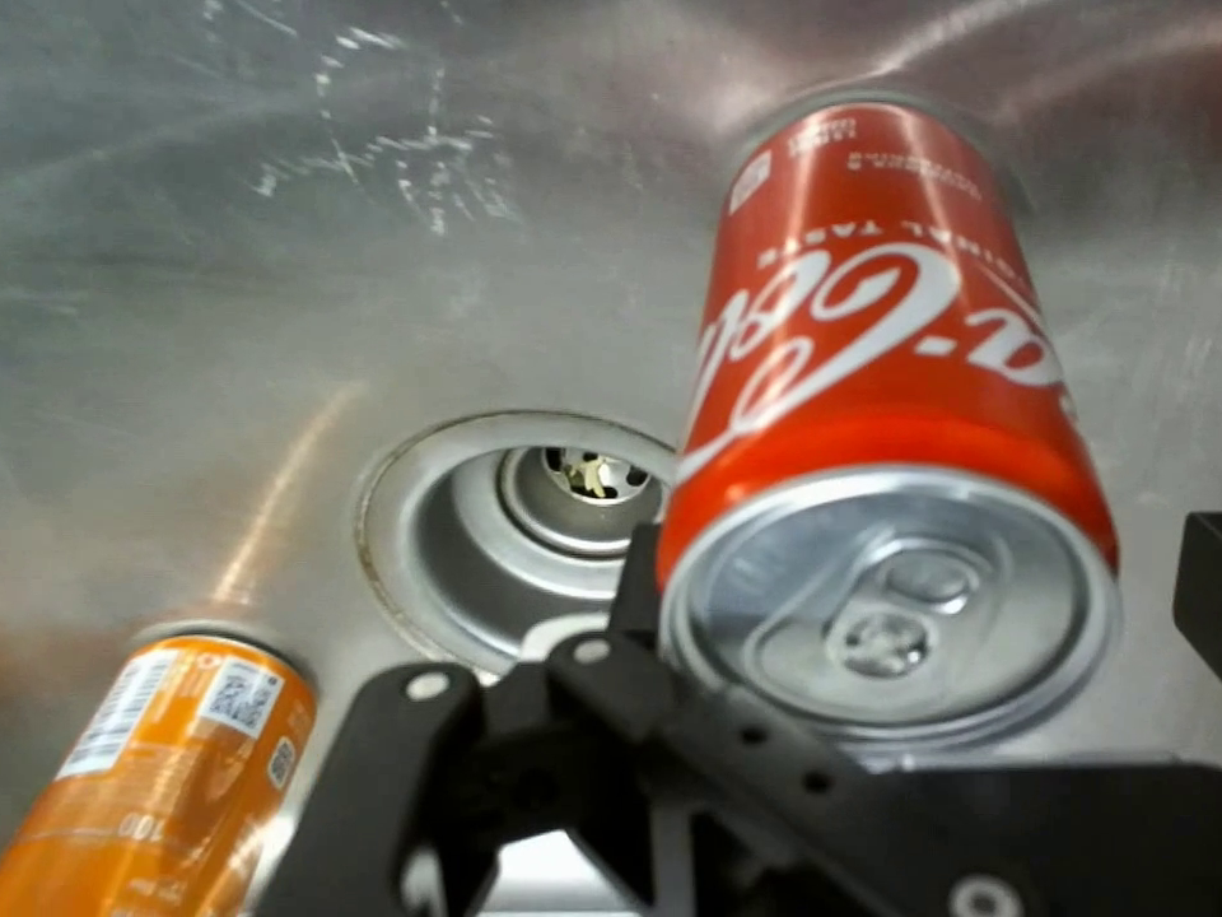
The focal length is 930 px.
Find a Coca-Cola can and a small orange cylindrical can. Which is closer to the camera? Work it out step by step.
Coca-Cola can: at (889, 543), depth ≈ 10.5 cm
Small orange cylindrical can: at (136, 842), depth ≈ 22.3 cm
Compare the depths: 10.5 < 22.3
Closer: Coca-Cola can
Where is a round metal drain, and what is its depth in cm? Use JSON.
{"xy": [504, 507], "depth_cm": 26.2}
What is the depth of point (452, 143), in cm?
17.6
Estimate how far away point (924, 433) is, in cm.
10.1
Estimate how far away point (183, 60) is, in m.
0.167
